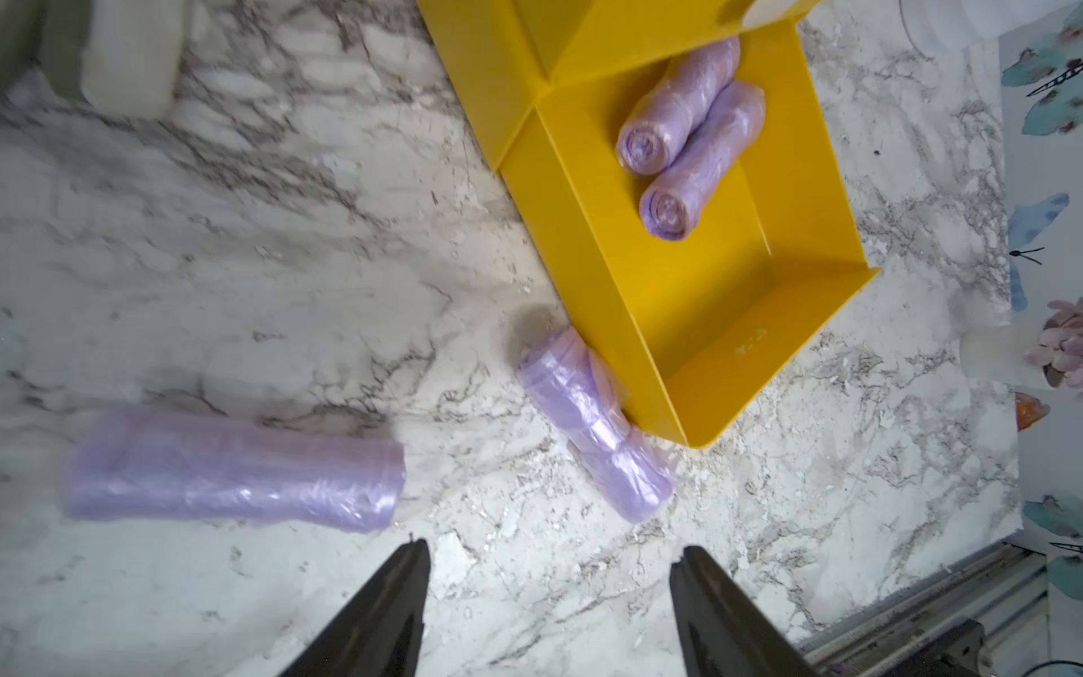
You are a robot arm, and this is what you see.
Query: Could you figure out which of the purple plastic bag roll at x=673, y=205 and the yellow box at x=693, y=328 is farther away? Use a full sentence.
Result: For the purple plastic bag roll at x=673, y=205 versus the yellow box at x=693, y=328, the deeper object is the yellow box.
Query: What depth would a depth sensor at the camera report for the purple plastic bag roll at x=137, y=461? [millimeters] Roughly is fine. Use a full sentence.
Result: The scene depth at the purple plastic bag roll at x=137, y=461 is 126 mm.
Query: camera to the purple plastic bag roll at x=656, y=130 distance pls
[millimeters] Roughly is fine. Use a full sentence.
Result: In this image, the depth of the purple plastic bag roll at x=656, y=130 is roughly 201 mm.
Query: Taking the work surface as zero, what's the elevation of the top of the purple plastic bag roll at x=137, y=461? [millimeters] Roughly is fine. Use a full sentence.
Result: Measured up from the work surface, the highest point of the purple plastic bag roll at x=137, y=461 is at 32 mm.
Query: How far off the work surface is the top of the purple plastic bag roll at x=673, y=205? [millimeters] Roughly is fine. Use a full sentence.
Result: The top of the purple plastic bag roll at x=673, y=205 is 41 mm above the work surface.
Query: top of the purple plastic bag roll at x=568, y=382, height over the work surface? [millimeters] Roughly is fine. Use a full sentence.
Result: The top of the purple plastic bag roll at x=568, y=382 is 35 mm above the work surface.
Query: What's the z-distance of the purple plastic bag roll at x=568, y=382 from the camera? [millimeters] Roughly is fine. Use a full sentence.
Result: From the lens, the purple plastic bag roll at x=568, y=382 is about 189 mm away.
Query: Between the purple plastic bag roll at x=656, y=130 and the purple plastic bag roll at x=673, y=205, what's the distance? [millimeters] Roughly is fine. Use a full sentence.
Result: The straight-line distance between the purple plastic bag roll at x=656, y=130 and the purple plastic bag roll at x=673, y=205 is 39 mm.
